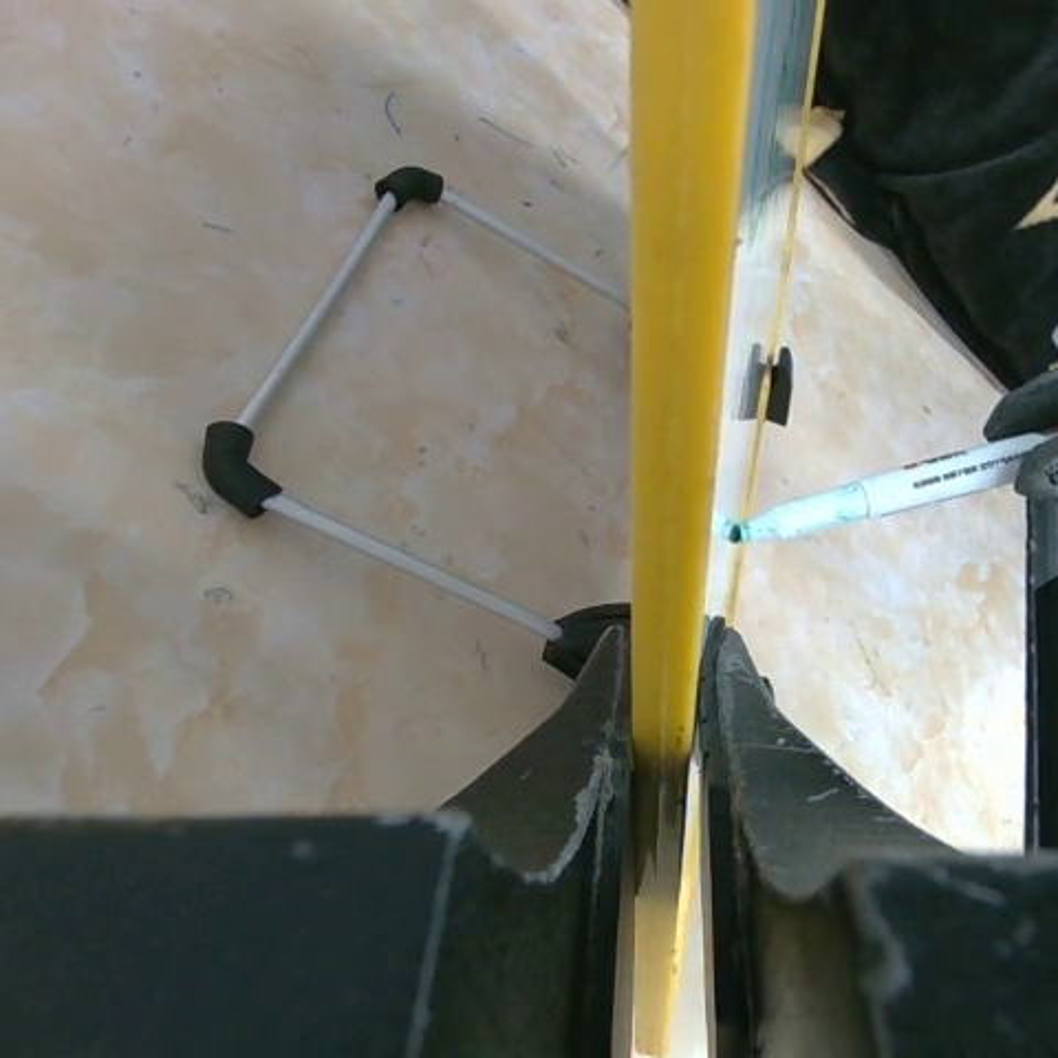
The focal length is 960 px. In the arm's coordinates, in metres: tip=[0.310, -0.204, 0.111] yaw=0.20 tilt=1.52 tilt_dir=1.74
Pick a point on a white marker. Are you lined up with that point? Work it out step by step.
White marker: pixel (953, 474)
Where the gripper would land if lowered vertically: (412, 841)
Offset right in the image: about 0.072 m
Offset up in the image: about 0.065 m
Image right, in the arm's axes = (cos(yaw), sin(yaw)) = (cos(0.20), sin(0.20)) = (0.980, 0.199)
Image up, in the arm's axes = (-sin(yaw), cos(yaw)) = (-0.199, 0.980)
Move = offset right * image right + offset up * image up = 0.072 * (0.980, 0.199) + 0.065 * (-0.199, 0.980) = (0.058, 0.078) m
Goal = tip + move = (0.310, -0.204) + (0.058, 0.078) = (0.368, -0.126) m
Length of the move = sqrt(0.058^2 + 0.078^2) = 0.097 m
Lined up (within 0.02 m)? 0.097 >= 0.02, so no
